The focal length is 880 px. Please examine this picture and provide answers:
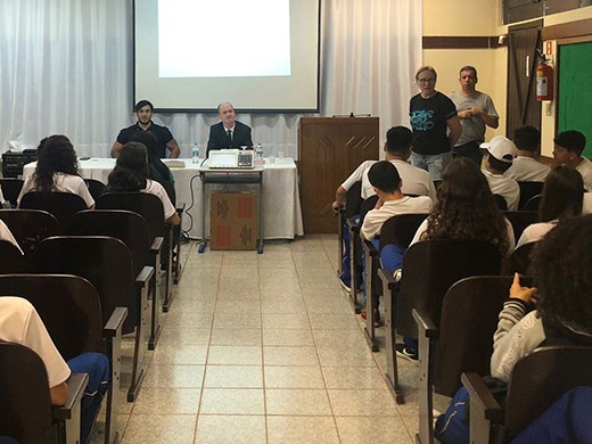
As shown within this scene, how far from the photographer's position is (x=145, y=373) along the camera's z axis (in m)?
4.33

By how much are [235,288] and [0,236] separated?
2.90 meters

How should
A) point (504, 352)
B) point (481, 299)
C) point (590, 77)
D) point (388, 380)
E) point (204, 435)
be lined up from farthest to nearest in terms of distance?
point (590, 77) → point (388, 380) → point (204, 435) → point (481, 299) → point (504, 352)

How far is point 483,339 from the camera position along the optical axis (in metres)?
3.01

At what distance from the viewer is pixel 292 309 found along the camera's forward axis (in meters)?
5.62

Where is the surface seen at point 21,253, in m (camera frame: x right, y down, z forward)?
(-1.09, 0.12, 3.41)

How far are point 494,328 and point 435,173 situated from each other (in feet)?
14.3

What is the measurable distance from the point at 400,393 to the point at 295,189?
3.97m

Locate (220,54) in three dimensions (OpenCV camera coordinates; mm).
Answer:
(-776, -1722, 8952)

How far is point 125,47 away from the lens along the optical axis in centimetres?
916

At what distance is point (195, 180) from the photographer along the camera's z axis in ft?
25.9

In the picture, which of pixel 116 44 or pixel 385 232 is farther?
pixel 116 44

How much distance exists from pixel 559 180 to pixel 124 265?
1838 mm

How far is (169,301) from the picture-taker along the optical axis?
18.6ft

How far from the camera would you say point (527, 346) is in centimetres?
230

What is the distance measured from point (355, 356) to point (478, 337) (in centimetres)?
171

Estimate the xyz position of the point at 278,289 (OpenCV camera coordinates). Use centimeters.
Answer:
(-12, 47, 615)

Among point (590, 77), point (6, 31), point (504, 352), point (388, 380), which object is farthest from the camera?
point (6, 31)

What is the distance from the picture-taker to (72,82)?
9186 mm

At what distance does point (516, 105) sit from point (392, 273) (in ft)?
17.3

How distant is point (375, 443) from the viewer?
3550 mm

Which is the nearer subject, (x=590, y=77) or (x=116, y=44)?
(x=590, y=77)

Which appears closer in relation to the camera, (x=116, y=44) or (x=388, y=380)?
(x=388, y=380)
